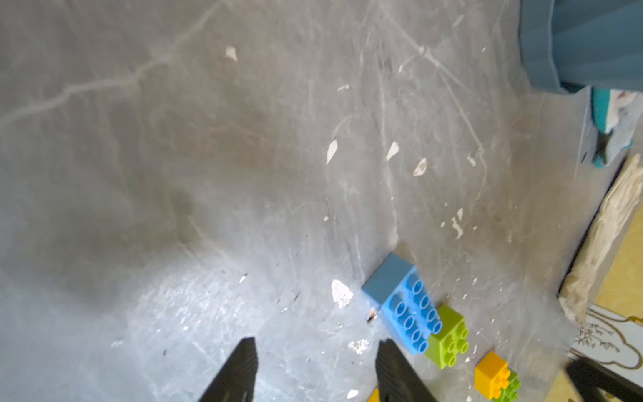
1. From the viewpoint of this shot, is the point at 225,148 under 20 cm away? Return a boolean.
true
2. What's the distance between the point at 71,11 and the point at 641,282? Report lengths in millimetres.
930 mm
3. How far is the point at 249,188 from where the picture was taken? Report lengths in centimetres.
12.0 cm
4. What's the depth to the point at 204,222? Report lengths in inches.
4.4 in
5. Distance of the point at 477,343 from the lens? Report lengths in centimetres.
30.6 cm
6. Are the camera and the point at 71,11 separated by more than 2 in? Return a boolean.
true
